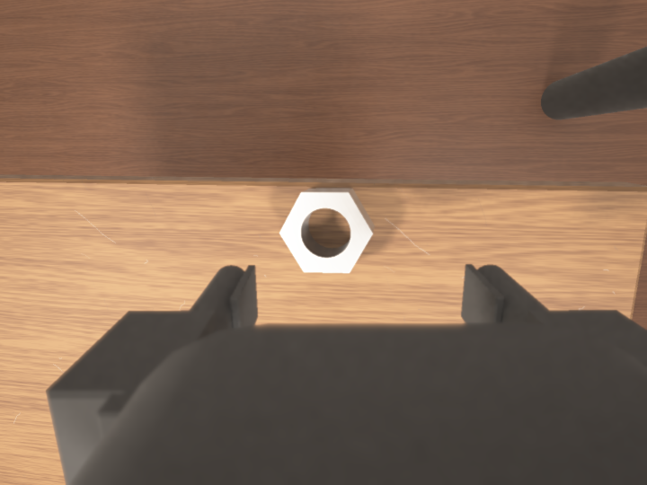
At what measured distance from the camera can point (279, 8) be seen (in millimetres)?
1059

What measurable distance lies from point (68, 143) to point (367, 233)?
51.09 inches

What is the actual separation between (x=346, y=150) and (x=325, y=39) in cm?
27.0

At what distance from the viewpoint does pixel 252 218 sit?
0.753ft

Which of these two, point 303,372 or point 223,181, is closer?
point 303,372

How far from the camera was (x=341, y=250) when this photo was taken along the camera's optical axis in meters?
0.21

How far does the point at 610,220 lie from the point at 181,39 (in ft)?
3.80

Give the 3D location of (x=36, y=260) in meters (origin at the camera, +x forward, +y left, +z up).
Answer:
(0.256, 0.171, -0.010)

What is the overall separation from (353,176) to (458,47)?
0.39 metres

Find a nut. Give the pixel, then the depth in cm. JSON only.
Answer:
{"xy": [319, 253], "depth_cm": 21.2}

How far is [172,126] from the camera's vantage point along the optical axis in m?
1.17

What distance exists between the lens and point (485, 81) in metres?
1.02

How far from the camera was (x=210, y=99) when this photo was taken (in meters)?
1.14

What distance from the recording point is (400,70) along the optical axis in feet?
3.43

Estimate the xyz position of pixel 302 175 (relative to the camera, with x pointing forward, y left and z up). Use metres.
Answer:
(1.142, 0.056, 0.177)

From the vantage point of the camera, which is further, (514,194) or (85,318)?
(85,318)

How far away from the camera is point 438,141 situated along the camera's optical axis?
3.507ft

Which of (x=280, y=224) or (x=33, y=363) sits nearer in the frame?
(x=280, y=224)
